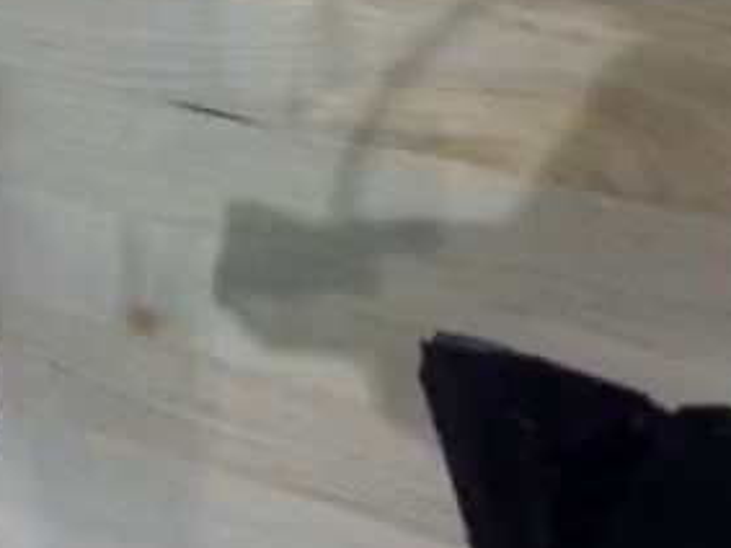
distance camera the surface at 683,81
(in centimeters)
About 32.0 centimeters

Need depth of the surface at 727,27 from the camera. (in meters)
About 0.316 meters

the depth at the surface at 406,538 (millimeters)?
About 360 millimeters

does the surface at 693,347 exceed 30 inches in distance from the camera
No

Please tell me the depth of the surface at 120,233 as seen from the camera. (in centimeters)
About 35.5 centimeters

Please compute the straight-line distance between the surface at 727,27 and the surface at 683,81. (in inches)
About 0.8 inches

